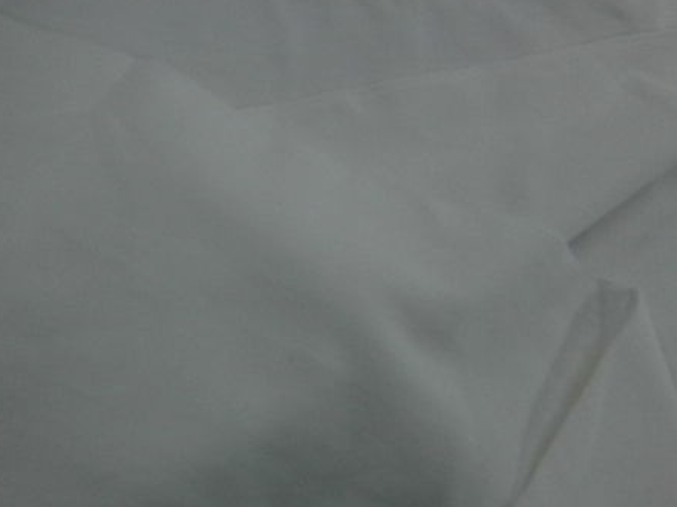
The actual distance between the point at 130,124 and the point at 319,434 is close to 0.09 metres.
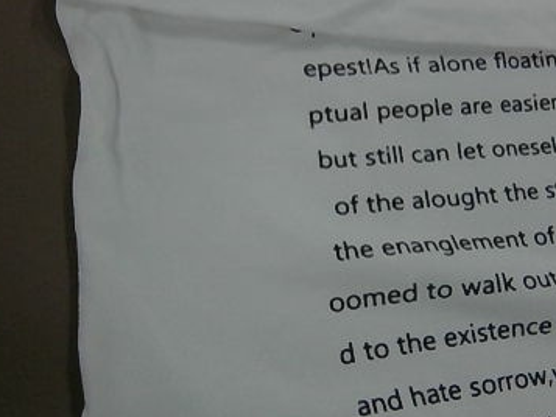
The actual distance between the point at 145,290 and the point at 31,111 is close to 0.09 metres.
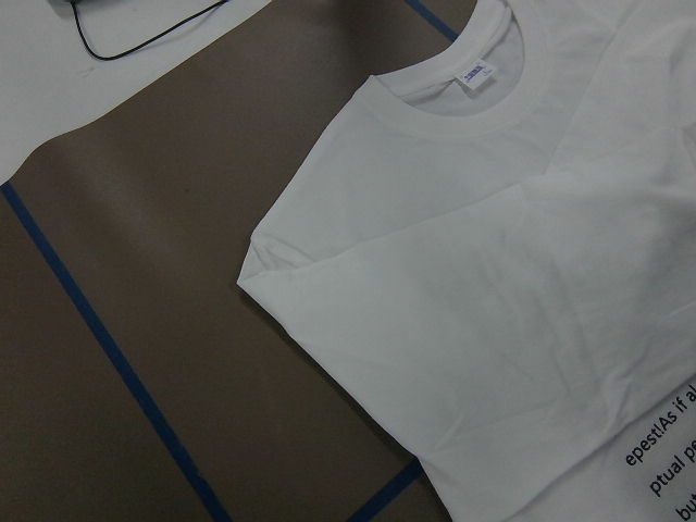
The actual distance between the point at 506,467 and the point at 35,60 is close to 0.69 metres.
